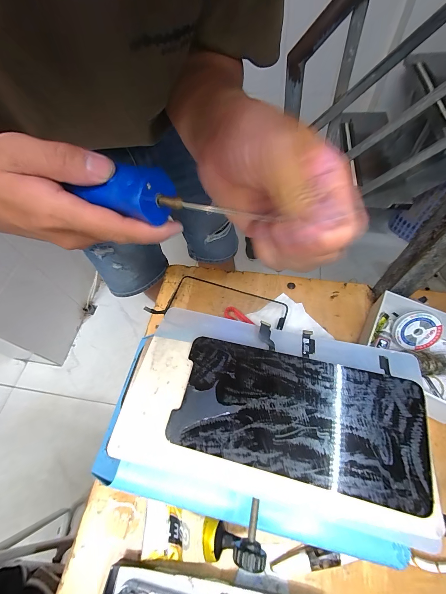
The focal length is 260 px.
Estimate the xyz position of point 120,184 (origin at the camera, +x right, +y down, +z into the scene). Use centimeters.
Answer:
(-7.0, -7.7, 18.0)

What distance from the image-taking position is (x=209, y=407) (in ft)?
0.56

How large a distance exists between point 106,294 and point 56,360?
1.167 feet

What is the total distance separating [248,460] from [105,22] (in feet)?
1.02

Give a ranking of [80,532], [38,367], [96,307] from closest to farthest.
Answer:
1. [80,532]
2. [38,367]
3. [96,307]

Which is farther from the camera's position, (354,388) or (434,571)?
(434,571)

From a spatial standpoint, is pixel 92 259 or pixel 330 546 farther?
pixel 92 259

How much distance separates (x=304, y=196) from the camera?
14.9 cm

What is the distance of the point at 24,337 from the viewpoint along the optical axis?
2.909 ft

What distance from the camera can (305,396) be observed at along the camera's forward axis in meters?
0.17

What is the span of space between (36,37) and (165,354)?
23.7 cm

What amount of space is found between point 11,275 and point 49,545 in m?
0.74

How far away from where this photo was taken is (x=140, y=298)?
48.33 inches

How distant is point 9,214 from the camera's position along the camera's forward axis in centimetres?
18.6

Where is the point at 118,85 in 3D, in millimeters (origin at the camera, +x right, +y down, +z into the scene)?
(-90, -183, 226)

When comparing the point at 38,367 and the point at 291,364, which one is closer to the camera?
the point at 291,364

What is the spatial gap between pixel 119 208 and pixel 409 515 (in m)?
0.25

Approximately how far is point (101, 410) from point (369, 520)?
1.04 metres

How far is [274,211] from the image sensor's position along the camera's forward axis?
17.5 centimetres

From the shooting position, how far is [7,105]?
21.7cm

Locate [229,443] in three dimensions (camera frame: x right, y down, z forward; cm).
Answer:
(0.4, 8.9, 15.9)

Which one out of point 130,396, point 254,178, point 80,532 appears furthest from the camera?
point 80,532

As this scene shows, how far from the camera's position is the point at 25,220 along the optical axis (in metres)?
0.19
